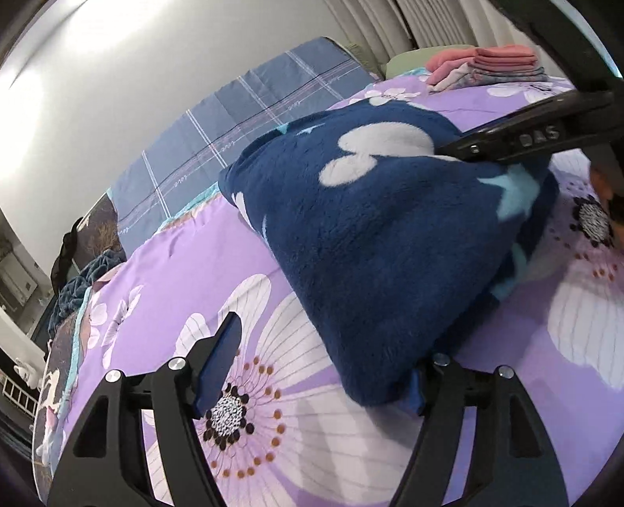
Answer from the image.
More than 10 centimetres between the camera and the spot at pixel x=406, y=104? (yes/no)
Yes
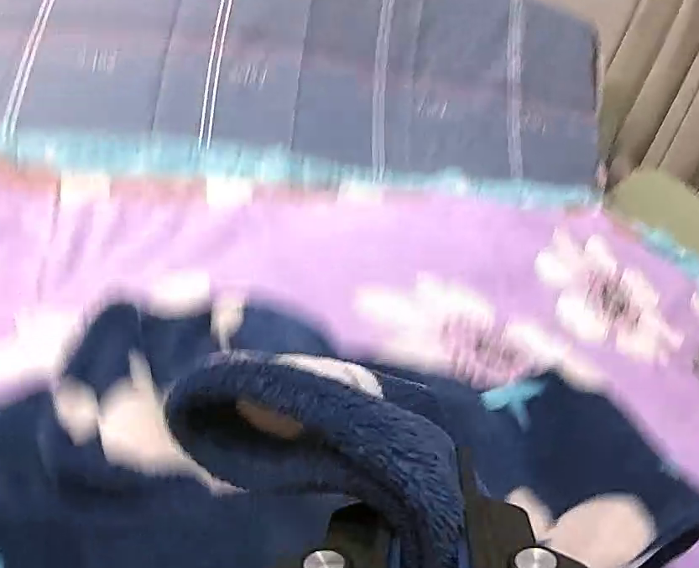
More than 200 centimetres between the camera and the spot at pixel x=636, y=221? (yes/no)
No
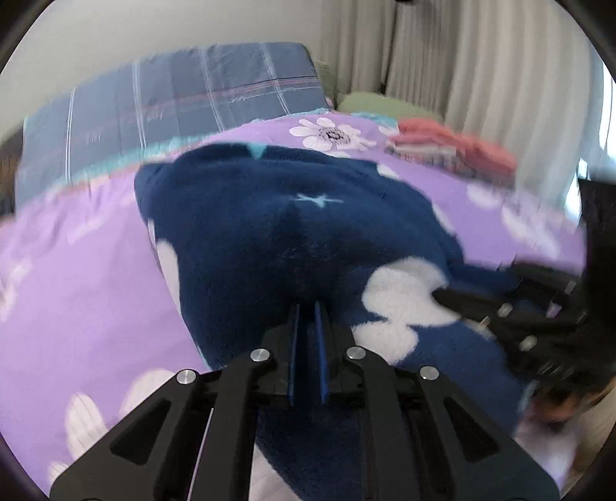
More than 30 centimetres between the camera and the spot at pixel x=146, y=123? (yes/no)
Yes
